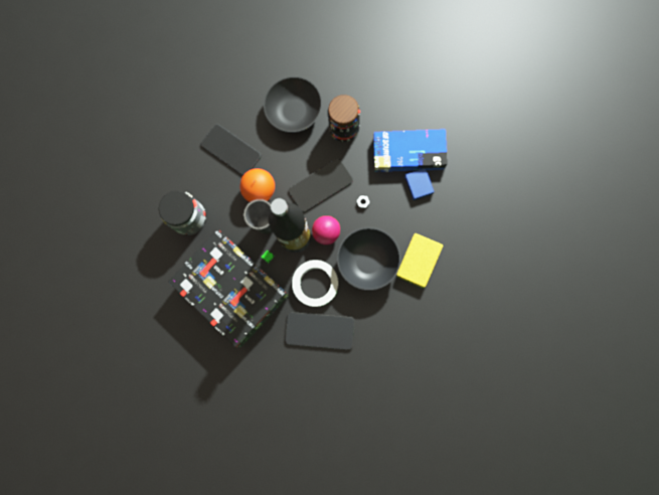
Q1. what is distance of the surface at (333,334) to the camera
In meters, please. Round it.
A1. 1.3

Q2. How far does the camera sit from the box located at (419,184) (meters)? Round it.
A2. 1.4

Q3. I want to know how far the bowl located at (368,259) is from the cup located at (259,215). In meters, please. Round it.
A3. 0.3

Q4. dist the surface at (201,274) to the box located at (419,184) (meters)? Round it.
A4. 0.6

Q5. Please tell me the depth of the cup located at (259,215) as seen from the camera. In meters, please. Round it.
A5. 1.4

